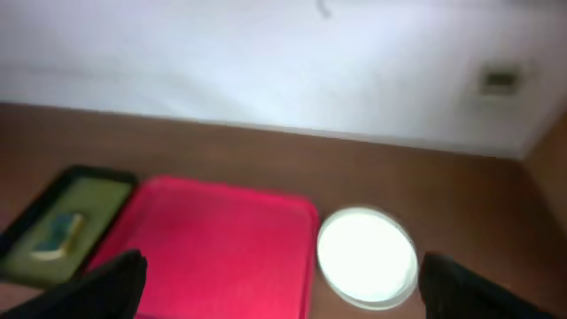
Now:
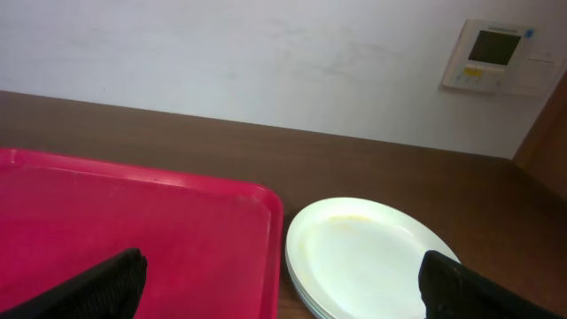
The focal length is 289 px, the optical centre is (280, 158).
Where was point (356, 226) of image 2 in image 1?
[362, 232]
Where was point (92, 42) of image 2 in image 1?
[187, 82]
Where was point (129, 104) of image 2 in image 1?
[213, 119]
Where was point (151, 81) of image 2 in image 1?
[227, 105]
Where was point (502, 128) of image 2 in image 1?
[516, 137]
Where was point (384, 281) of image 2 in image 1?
[370, 270]
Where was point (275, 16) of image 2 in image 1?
[317, 62]
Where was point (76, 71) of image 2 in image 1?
[177, 100]
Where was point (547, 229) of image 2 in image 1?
[510, 235]
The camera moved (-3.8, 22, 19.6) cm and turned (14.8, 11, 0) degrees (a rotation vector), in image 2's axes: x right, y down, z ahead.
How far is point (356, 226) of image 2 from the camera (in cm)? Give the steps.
In image 1: (362, 232)
Lens distortion: small
With the camera's turn undone = (362, 232) rotated by (-14.8, -11, 0) degrees = (310, 315)
Disparity in y = 315 - 226 = 89 px
Pixels from centre = 315 - 158 = 157 px
Depth = (focal length * move down - pixels from centre * move ahead) / disparity = (289 * 22 - 157 * 19.6) / 89 = (6358 - 3077.2) / 89 = 3280.8 / 89 = 36.9 cm
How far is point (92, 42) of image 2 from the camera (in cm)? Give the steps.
In image 1: (187, 82)
Lens distortion: small
With the camera's turn undone = (187, 82) rotated by (-14.8, -11, 0) degrees = (125, 155)
Disparity in y = 155 - 42 = 113 px
Pixels from centre = 155 - 158 = -3 px
Depth = (focal length * move down - pixels from centre * move ahead) / disparity = (289 * 22 - (-3) * 19.6) / 113 = (6358 - (-58.8)) / 113 = 6416.8 / 113 = 56.8 cm
